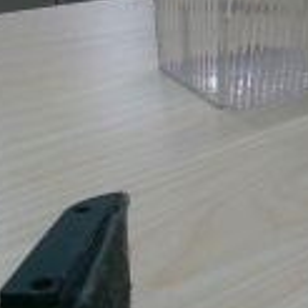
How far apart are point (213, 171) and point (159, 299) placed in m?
0.086

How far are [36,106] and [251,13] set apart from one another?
129 mm

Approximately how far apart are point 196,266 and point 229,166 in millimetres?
72

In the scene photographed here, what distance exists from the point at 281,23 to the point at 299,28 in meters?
0.013

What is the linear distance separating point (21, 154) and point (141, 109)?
7.4 cm

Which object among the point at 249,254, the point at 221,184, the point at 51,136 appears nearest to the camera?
the point at 249,254

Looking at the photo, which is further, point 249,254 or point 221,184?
point 221,184

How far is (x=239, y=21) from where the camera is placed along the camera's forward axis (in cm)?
28.2

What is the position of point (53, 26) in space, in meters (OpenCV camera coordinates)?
(-0.076, -0.099, 0.450)

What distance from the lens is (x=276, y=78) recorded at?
311 mm

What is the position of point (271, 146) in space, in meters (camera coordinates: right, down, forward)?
(0.060, -0.004, 0.271)

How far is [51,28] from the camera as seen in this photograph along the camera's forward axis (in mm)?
445

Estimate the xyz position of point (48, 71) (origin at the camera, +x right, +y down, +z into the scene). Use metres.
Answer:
(-0.065, -0.052, 0.363)

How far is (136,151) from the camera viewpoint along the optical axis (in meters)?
0.269

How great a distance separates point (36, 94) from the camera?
1.092ft

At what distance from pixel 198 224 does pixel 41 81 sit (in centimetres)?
17.3

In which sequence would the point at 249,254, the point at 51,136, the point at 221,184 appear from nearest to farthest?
the point at 249,254 → the point at 221,184 → the point at 51,136

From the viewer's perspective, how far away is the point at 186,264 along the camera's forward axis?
195mm

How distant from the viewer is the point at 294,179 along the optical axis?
24.4cm

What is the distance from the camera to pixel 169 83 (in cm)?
34.5

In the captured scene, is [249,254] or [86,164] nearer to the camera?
[249,254]

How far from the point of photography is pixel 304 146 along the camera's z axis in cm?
27.1

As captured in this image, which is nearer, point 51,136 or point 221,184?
point 221,184
